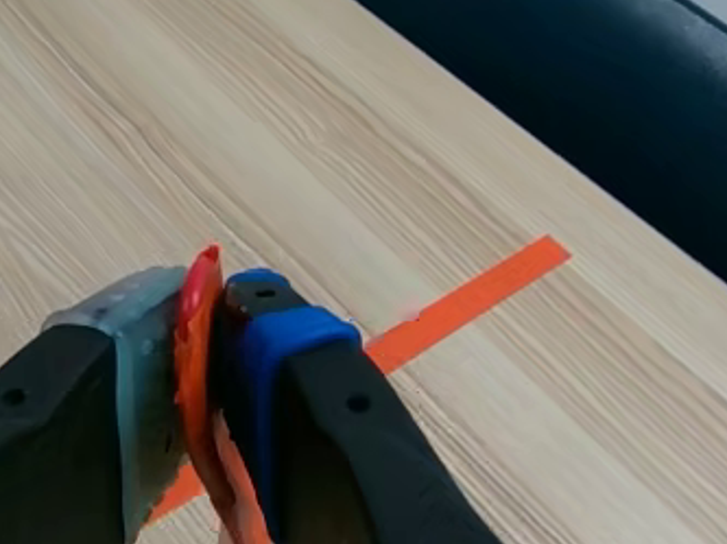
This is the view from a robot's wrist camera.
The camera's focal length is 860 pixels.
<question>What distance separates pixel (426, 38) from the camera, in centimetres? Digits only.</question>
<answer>63.4</answer>
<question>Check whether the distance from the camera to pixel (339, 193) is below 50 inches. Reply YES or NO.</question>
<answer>YES</answer>
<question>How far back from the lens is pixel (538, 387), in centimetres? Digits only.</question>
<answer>43.4</answer>
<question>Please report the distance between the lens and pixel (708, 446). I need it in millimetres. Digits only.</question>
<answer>430</answer>
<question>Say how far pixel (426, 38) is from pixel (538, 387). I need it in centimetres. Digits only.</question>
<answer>30.6</answer>
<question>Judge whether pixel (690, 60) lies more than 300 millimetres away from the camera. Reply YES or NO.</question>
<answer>YES</answer>
